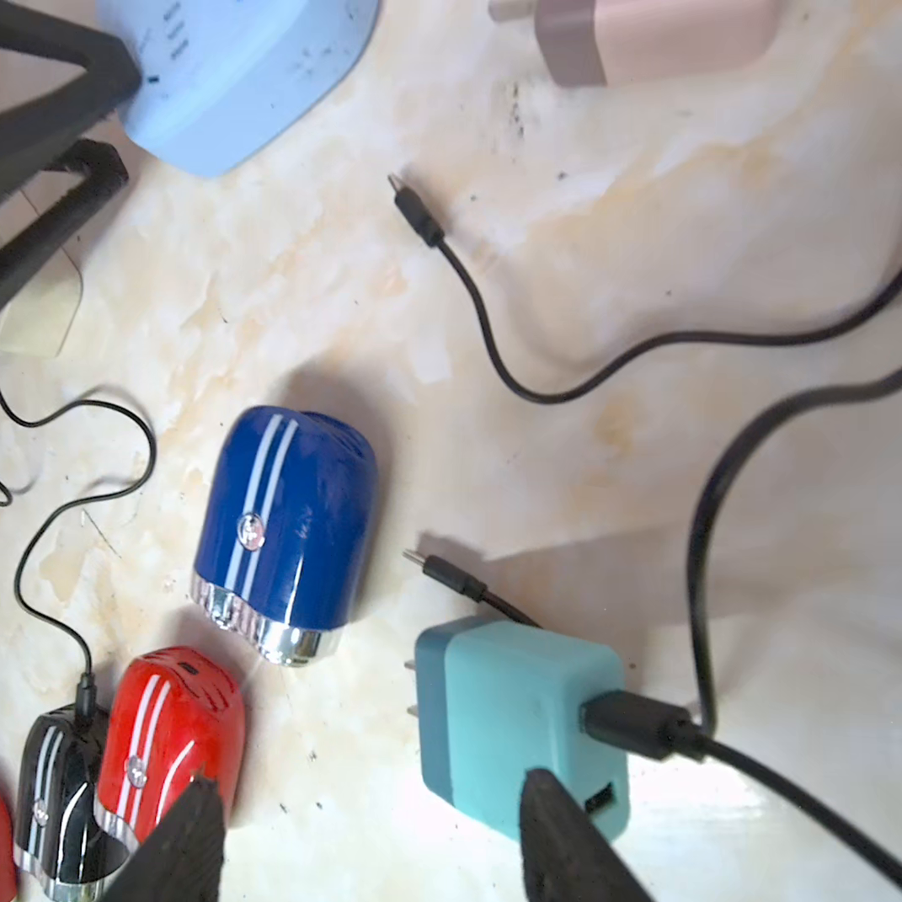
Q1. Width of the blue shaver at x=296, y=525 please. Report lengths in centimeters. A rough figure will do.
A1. 5 centimeters

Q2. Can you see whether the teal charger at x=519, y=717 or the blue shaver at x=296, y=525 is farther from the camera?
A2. the blue shaver

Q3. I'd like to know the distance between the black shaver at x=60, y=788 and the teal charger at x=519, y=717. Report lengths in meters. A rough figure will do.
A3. 0.21 meters

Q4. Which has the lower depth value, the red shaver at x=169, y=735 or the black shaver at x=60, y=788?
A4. the red shaver

